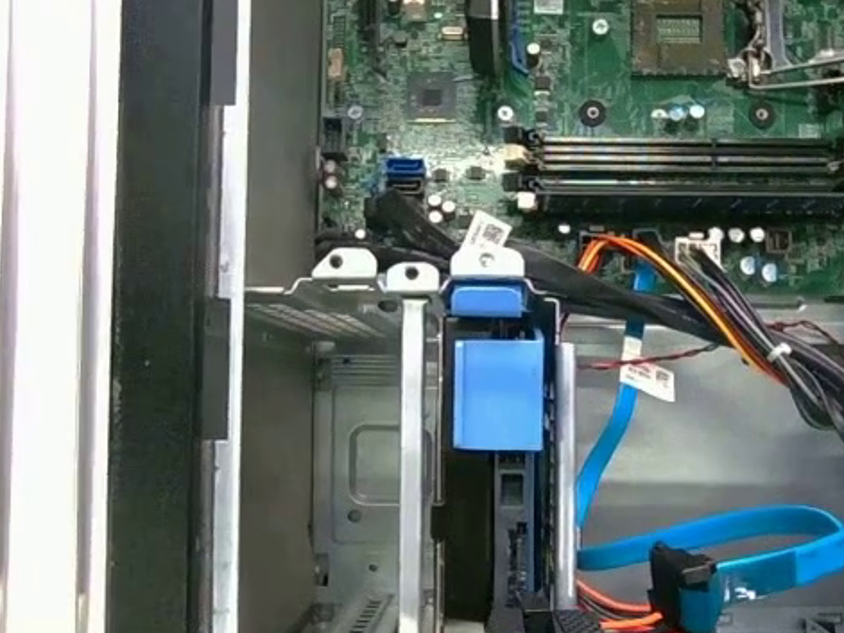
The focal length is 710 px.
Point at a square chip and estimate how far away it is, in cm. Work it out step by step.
Position in the image: (680, 20)
Endpoints: (633, 31), (724, 31)
Span in pixels = 724 - 633 = 91 px
Physical span: about 4.0 cm
Distance from the camera = focal length * physical span / span in pixels = 710 * 4.0 / 91 = 31.2 cm
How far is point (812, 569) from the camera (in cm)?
16.9
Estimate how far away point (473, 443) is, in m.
0.168
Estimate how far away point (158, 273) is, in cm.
15.4
